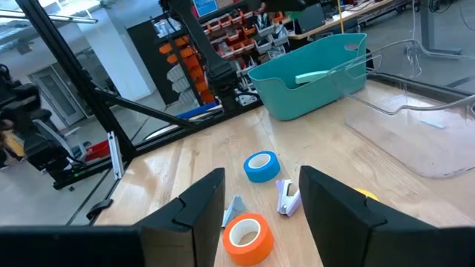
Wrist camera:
If this were one lens of a stereo pair, which would show the smaller disparity between left and right images: the orange tape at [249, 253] or the blue tape roll? Answer: The blue tape roll.
Is it correct to say that the orange tape sits nearer to the camera than the blue tape roll? Answer: Yes.
